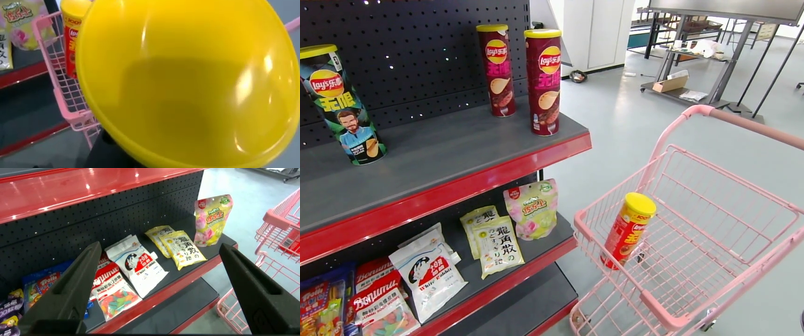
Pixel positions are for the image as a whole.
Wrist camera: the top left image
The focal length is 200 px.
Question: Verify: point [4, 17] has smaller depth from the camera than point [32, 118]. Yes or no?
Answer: Yes

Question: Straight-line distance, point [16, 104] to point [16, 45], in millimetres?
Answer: Approx. 444 mm

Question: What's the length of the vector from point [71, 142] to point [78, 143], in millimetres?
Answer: Approx. 36 mm

